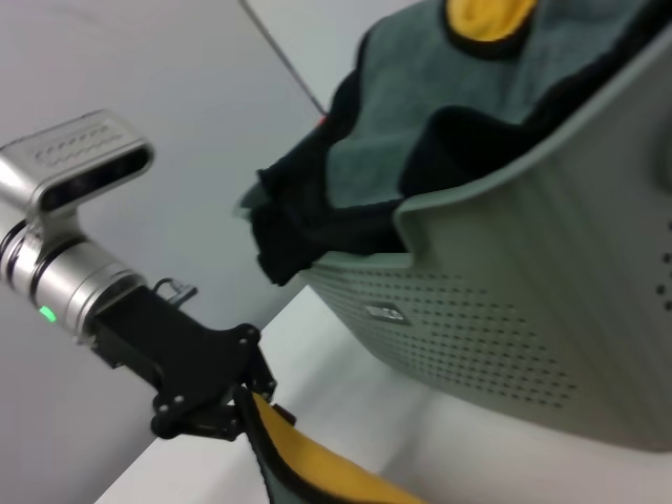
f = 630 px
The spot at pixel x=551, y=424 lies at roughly 415 mm from the camera.
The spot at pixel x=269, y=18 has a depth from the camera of 776 mm.
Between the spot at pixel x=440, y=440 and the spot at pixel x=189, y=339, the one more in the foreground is the spot at pixel x=189, y=339.
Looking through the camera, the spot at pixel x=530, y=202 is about 255 mm away.
